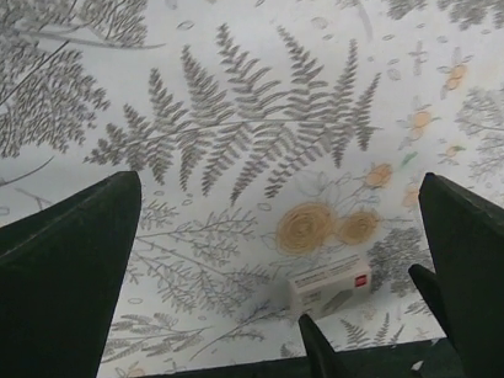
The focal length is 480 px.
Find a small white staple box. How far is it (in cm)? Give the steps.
Location: (332, 287)
Edges: (290, 303), (370, 273)
Apparent span = sqrt((370 - 290)^2 + (303 - 273)^2) = 85 px
Physical span ≈ 5.6 cm
Distance = focal length * physical span / apparent span = 480 * 5.6 / 85 = 31.6 cm
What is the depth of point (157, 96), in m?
0.225
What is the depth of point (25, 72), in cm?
19.8
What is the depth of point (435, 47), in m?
0.279
